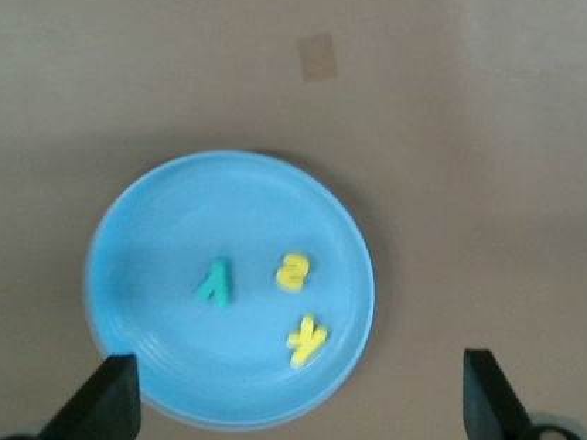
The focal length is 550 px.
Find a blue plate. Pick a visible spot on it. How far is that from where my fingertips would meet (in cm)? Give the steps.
Where the fingertips would meet: at (303, 362), depth: about 16.4 cm
Blue plate: at (215, 368), depth: about 40.1 cm
Ahead = object depth - fingertip depth = 40.1 - 16.4 = 23.7 cm
Right of the fingertips: about -8.0 cm
Down from the fingertips: about 9.5 cm
Total distance = sqrt(ahead^2 + right^2 + down^2) = sqrt(23.7^2 + (-8.0)^2 + 9.5^2) = 26.8 cm
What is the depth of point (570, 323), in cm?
39.4
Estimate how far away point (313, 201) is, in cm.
37.9
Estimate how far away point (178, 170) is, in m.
0.372
